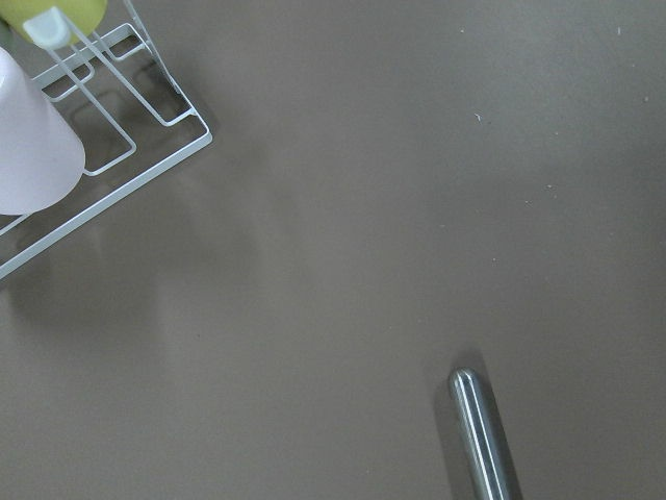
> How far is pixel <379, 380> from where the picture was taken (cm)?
Depth: 36.7 centimeters.
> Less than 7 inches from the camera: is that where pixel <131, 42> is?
no
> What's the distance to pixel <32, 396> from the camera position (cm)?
Approximately 35.7 centimeters.
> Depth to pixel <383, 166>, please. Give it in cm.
Looks like 40.7 centimeters.
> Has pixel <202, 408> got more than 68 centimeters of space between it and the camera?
no
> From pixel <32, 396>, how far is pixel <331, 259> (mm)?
I get 245 millimeters.
